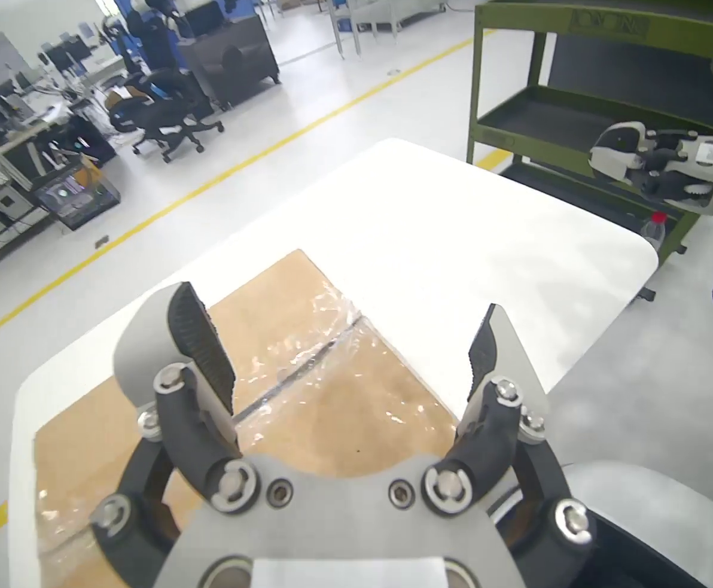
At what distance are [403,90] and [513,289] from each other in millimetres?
2597

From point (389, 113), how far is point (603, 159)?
226.6 cm

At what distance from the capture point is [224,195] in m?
1.96

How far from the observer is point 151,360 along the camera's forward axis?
0.09 meters

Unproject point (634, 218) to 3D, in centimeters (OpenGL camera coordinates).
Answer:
(90.8, 24.5, -91.0)

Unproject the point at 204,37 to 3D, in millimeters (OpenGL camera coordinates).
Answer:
(-1445, 2458, -2497)

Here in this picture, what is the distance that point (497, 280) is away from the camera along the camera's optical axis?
1.373 ft

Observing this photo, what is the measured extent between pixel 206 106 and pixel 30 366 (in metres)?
2.74

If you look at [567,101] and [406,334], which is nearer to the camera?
[406,334]

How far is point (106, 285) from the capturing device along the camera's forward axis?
165.8 cm

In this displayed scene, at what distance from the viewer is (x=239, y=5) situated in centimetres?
283.7

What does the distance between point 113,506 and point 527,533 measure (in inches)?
3.87

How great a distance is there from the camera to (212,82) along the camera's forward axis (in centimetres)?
271.5

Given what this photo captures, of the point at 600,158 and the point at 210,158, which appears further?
the point at 210,158

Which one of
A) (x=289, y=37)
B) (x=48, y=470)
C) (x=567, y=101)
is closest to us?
(x=48, y=470)

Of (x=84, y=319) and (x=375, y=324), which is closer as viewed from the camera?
(x=375, y=324)

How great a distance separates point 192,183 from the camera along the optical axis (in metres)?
2.16

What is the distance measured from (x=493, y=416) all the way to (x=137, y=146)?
4.02 metres

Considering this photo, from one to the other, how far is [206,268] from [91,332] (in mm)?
258

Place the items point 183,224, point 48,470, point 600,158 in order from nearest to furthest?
point 48,470 < point 600,158 < point 183,224

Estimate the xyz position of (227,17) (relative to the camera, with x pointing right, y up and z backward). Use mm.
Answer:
(-1343, 2898, -2729)

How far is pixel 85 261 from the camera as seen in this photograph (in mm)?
1862

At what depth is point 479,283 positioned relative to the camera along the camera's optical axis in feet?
1.38
